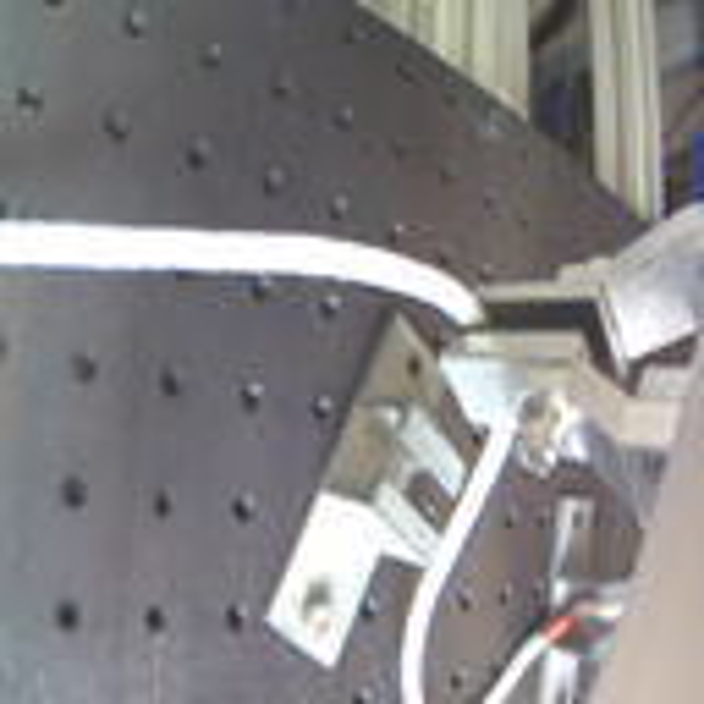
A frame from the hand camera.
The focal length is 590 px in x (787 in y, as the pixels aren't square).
- Which is the more distant of the fixture at pixel (371, 508) and point (63, 646)? Return JSON.
- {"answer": "fixture at pixel (371, 508)"}
- So how far away from us is point (118, 574) in this picture? In inches, please. Return JSON.
- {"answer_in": 5.6}
- Which lies at the greater depth: point (151, 118) or point (492, 173)? Return JSON.
- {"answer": "point (492, 173)"}
